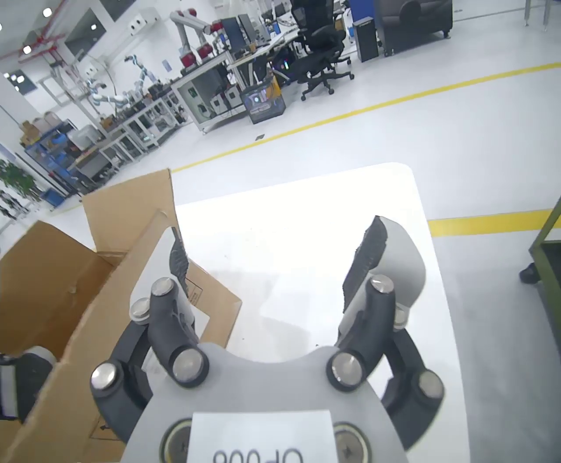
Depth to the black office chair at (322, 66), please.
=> I'd estimate 248.5 cm.
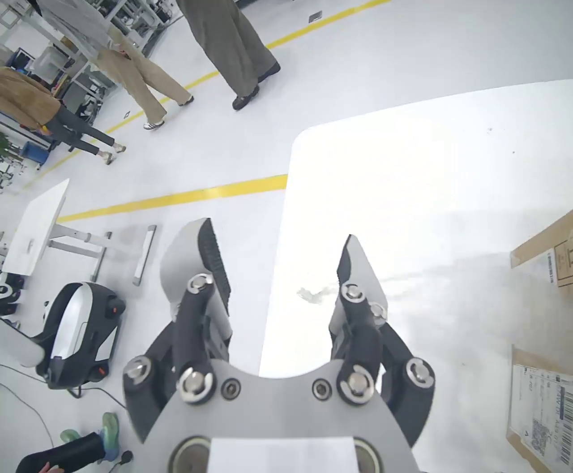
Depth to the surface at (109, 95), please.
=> I'd estimate 338.6 cm.
